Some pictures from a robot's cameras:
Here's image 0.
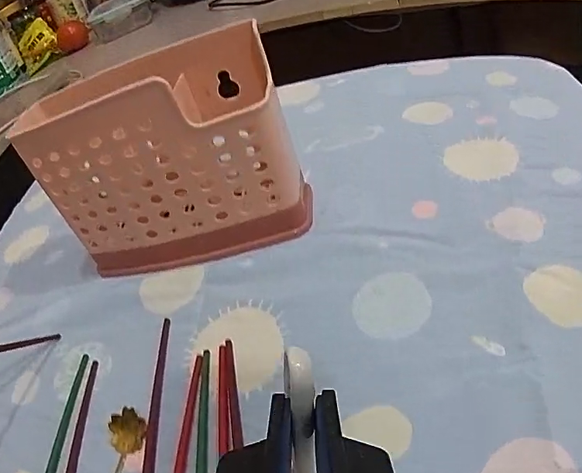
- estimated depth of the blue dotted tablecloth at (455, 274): 11.0 in
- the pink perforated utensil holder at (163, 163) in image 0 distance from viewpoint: 12.0 in
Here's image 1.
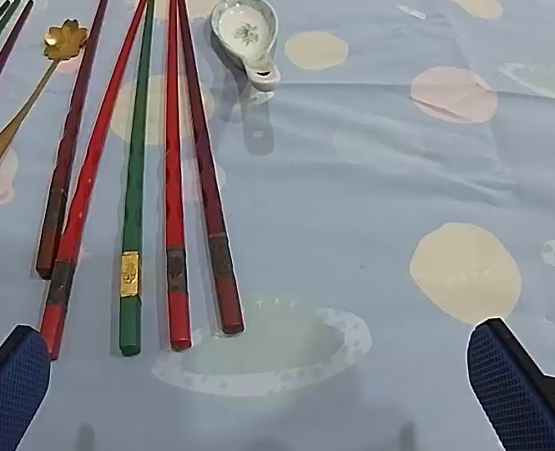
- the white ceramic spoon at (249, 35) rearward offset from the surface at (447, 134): 1.5 in
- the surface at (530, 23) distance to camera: 12.1 in
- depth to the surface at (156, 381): 6.6 in
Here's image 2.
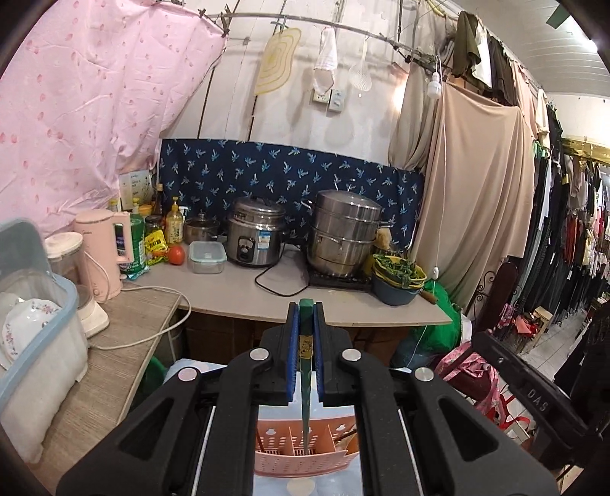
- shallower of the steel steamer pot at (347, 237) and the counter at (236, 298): the counter
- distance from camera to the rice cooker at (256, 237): 35.7 in
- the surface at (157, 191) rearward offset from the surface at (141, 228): 9.6 in
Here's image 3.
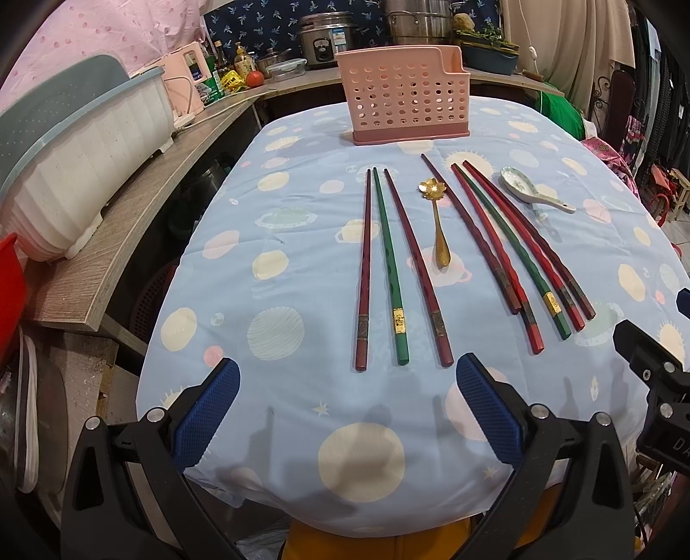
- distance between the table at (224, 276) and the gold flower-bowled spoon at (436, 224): 8.2 in
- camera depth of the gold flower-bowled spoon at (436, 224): 9.2 in
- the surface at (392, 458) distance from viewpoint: 5.0 in
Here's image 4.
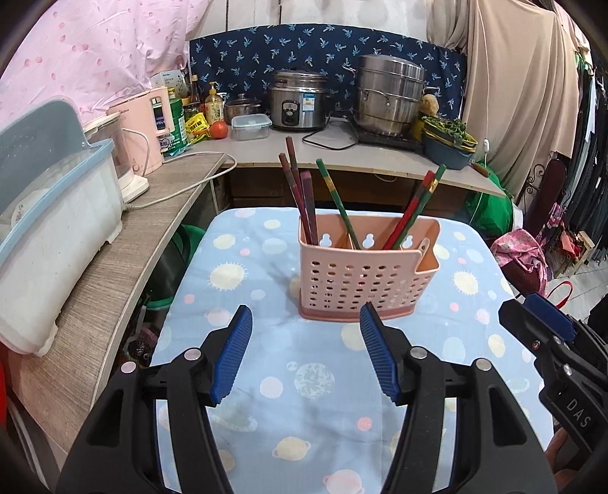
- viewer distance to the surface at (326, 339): 12.2 in
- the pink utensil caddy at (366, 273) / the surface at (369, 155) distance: 23.8 in
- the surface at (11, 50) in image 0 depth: 34.3 in
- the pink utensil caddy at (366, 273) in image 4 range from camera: 10.2 in
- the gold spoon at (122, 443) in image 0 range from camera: 9.9 in
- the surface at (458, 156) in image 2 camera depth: 39.6 in
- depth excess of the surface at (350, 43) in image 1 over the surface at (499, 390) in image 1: 7.0 in
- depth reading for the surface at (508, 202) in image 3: 9.1 in
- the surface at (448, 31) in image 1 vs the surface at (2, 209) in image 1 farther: the surface at (448, 31) in image 1
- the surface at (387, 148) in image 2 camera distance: 49.2 in
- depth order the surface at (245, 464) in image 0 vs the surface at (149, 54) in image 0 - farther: the surface at (149, 54) in image 0
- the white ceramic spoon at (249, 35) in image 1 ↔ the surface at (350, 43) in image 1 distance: 2.3 in
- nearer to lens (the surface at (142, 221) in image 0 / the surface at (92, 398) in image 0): the surface at (92, 398) in image 0
